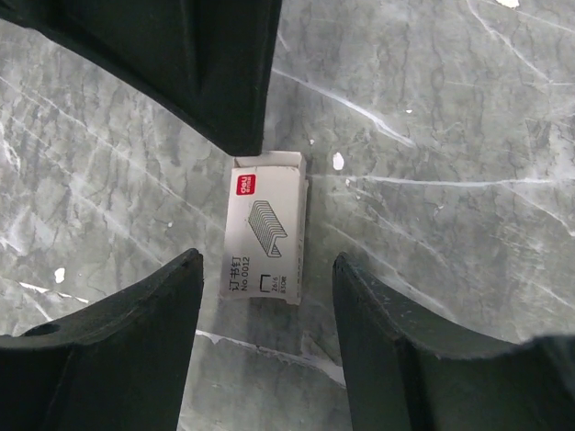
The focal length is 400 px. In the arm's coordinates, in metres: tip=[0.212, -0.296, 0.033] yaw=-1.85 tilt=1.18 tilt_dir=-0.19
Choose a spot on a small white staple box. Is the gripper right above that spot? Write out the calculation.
Small white staple box: at (264, 227)
Spot straight below the gripper: (268, 260)
Error right in the picture ≈ -0.002 m
Error up in the picture ≈ 0.013 m
Picture right, in the arm's axes = (cos(yaw), sin(yaw)) = (cos(-1.85), sin(-1.85)) = (-0.276, -0.961)
Picture up, in the arm's axes = (-sin(yaw), cos(yaw)) = (0.961, -0.276)
Move = error right × picture right + error up × picture up = -0.002 × (-0.276, -0.961) + 0.013 × (0.961, -0.276) = (0.013, -0.002) m
New position = tip + move = (0.212, -0.296) + (0.013, -0.002) = (0.225, -0.298) m
Distance to move = √(0.013² + (-0.002)²) = 0.013 m
Lined up (within 0.02 m)? 0.013 < 0.02, so yes
